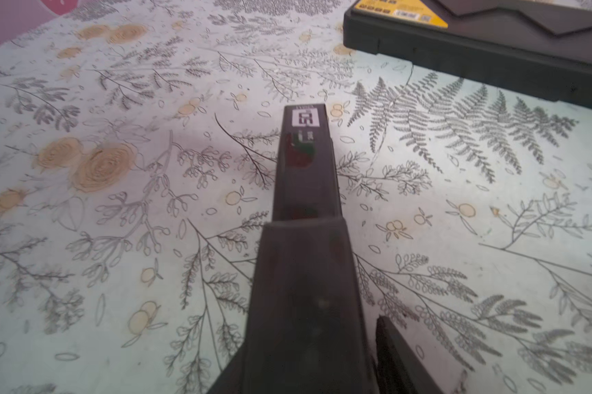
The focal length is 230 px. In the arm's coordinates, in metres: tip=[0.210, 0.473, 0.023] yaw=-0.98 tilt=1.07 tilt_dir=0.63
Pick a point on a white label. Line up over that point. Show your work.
White label: at (305, 117)
Where the gripper would land: (323, 333)
Error right in the image: about -0.007 m
Error up in the image: about 0.085 m
Image right, in the arm's axes = (cos(yaw), sin(yaw)) = (cos(-0.98), sin(-0.98)) = (0.557, -0.830)
Image up, in the arm's axes = (-sin(yaw), cos(yaw)) = (0.830, 0.557)
Move = error right * image right + error up * image up = -0.007 * (0.557, -0.830) + 0.085 * (0.830, 0.557) = (0.067, 0.053) m
Goal = tip + move = (0.210, 0.473) + (0.067, 0.053) = (0.277, 0.526) m
Distance to move = sqrt(0.067^2 + 0.053^2) = 0.085 m
Lined up to begin with (within 0.02 m)? 0.085 >= 0.02, so no
